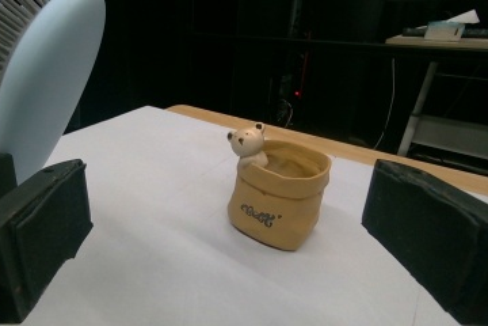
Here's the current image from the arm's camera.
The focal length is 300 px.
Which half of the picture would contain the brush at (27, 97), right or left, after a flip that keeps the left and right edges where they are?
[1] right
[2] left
2
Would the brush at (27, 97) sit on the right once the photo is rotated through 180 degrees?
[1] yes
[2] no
1
